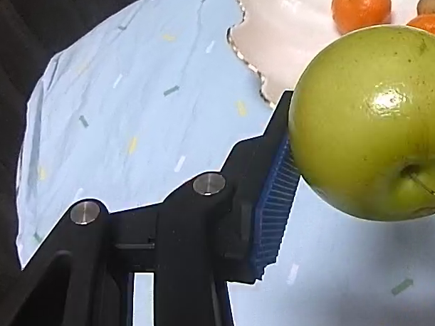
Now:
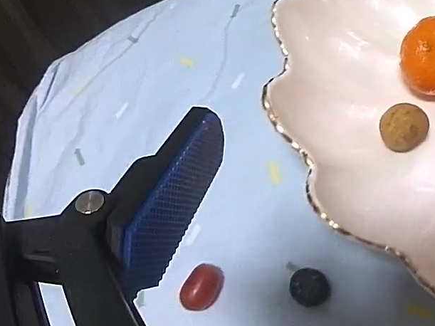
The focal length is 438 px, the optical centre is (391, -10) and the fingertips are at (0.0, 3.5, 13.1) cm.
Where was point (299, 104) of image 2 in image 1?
[256, 43]
